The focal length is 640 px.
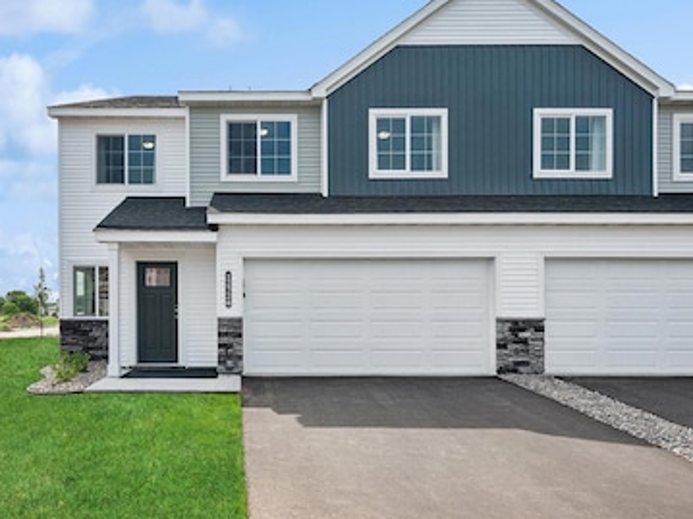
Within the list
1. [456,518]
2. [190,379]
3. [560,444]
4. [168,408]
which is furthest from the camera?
[190,379]

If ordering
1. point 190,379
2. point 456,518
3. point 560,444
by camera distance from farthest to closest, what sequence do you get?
point 190,379 > point 560,444 > point 456,518

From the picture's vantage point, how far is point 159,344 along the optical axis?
13.8 meters

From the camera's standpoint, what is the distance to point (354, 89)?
14008 mm

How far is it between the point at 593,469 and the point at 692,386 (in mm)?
6285

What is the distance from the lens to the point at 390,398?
10866mm

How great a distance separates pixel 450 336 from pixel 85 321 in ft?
27.0

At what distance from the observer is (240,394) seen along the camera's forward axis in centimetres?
1087

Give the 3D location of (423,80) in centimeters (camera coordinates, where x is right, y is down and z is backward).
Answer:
(169, -398, -1409)

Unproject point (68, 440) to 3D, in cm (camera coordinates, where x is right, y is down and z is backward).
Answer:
(-343, 223, -772)

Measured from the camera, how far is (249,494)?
594cm

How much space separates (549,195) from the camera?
14023 mm

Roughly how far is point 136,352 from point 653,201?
1160cm

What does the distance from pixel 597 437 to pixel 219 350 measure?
705 centimetres

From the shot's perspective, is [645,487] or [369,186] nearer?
[645,487]

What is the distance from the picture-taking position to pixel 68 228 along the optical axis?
14.6 m

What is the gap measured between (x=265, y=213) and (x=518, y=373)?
602 centimetres

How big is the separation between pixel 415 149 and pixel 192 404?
7.48 metres

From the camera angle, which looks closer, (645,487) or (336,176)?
(645,487)

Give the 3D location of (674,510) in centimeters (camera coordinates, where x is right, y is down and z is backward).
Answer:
(295, 226, -585)

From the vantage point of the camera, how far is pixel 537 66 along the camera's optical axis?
46.6 ft

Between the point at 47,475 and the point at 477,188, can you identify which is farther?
the point at 477,188

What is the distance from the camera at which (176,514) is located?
5.31 m
